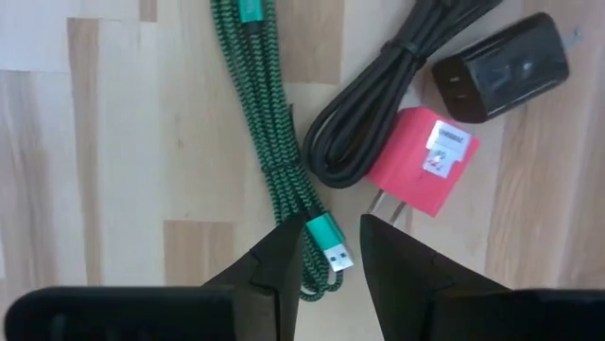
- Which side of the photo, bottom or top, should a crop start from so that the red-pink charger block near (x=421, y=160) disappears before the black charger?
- Bottom.
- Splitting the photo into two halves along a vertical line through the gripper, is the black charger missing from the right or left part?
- Left.
